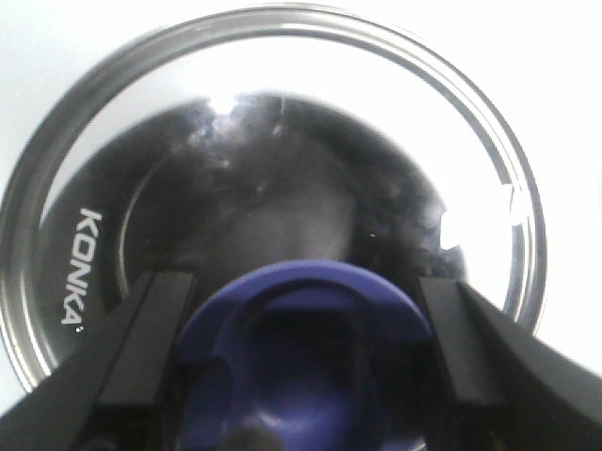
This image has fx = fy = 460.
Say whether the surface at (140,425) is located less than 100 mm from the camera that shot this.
yes

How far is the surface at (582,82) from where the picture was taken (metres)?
0.269 m

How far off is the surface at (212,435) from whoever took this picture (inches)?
3.7 in

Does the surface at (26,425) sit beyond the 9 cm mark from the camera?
no

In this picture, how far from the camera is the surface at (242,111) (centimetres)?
22.1 cm

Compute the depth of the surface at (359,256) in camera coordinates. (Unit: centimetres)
23.4 cm

